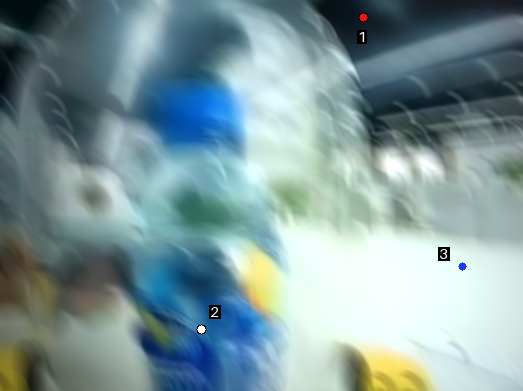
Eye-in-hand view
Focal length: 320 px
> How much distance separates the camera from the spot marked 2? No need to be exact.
11 centimeters
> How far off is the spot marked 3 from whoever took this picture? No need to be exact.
60 centimeters
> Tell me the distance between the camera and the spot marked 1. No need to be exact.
310 centimeters
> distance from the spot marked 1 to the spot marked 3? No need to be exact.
335 centimeters
